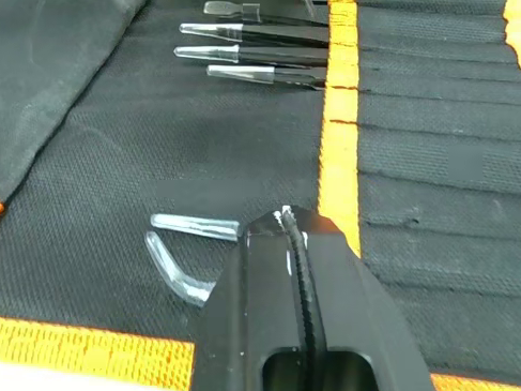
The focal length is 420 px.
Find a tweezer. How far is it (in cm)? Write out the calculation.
Location: (299, 35)
Endpoints: (180, 27), (328, 37)
Apparent size = sqrt((328 - 180)**2 + (37 - 27)**2) = 148 px
Physical size ~ 5.9 cm
Depth = focal length * physical size / apparent size = 420 * 5.9 / 148 = 16.7 cm
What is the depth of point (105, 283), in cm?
9.9
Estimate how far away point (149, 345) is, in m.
0.09
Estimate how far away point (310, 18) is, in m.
0.17
